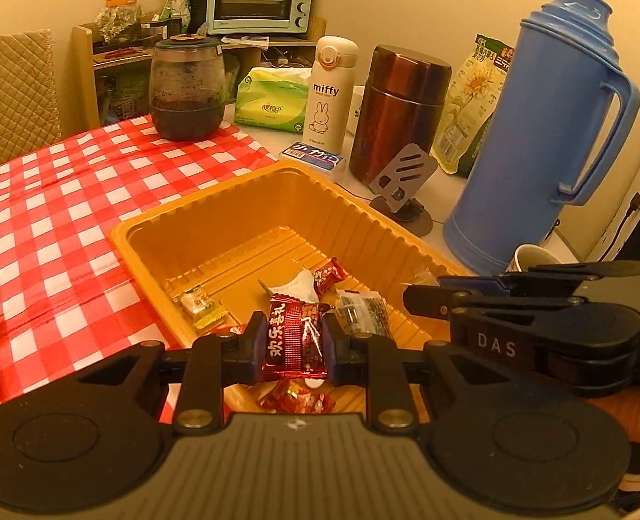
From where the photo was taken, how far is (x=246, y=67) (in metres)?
1.077

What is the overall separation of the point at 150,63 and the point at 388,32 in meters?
0.927

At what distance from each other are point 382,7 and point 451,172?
0.780 metres

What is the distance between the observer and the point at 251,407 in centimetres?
17.3

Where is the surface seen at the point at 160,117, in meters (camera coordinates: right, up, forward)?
(-0.245, 0.217, 0.455)

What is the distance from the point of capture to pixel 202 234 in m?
0.307

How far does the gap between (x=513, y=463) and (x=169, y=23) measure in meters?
1.253

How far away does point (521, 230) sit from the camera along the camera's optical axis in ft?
1.105

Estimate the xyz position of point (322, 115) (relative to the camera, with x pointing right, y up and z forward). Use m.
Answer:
(0.006, 0.215, 0.480)

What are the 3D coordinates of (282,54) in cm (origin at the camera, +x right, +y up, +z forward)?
(-13.8, 79.9, 116.2)

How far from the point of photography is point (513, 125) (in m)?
0.293

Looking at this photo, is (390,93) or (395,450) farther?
(390,93)

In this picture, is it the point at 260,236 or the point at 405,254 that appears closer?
the point at 405,254

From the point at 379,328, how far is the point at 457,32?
958 millimetres

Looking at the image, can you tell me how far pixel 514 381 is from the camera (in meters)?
0.070

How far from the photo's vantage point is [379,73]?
392 millimetres

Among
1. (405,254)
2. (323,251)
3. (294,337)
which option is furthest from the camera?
(323,251)

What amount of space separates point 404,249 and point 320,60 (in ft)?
0.996

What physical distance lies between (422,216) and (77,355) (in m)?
0.430

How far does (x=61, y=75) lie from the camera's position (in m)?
0.843

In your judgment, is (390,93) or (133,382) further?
(390,93)

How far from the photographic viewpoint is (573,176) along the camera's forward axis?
276mm

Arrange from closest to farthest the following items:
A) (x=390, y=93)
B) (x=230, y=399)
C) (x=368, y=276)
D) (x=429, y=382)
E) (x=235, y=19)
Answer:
(x=429, y=382)
(x=230, y=399)
(x=368, y=276)
(x=390, y=93)
(x=235, y=19)
